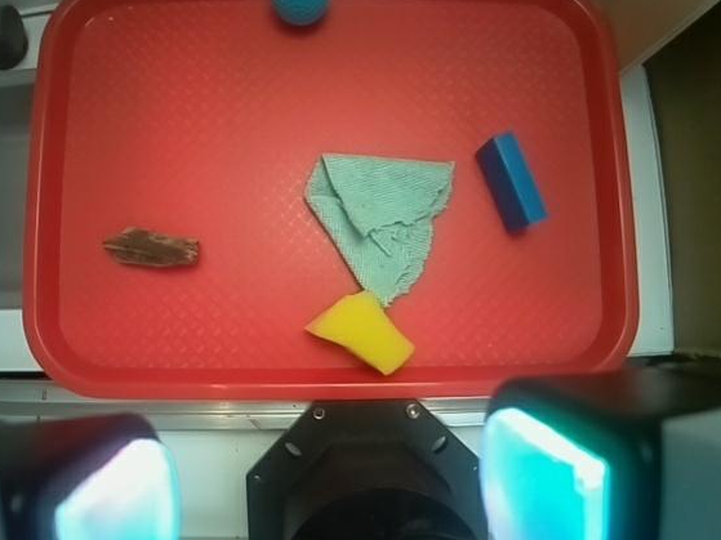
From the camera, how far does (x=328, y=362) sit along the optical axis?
0.910ft

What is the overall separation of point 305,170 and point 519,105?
0.521 feet

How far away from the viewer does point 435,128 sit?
300 millimetres

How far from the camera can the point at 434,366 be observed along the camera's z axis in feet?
0.924

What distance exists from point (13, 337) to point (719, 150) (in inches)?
19.37

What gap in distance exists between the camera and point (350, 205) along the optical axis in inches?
11.07

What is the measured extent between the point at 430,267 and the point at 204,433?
0.609ft

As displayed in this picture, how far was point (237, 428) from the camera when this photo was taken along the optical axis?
26.9cm

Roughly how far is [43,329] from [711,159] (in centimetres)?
45.3

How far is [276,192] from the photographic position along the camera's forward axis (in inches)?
11.29

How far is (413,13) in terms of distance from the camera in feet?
1.013

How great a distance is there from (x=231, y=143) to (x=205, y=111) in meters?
0.030

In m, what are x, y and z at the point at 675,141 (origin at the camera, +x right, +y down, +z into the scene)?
(0.228, -0.094, 0.305)

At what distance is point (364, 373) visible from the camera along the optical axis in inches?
10.75

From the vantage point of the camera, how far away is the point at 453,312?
287mm

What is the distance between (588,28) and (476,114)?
4.29 inches

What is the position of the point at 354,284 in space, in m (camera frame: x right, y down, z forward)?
(-0.004, 0.009, 0.284)

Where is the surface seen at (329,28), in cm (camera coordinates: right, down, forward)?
(-2.1, -17.1, 30.2)
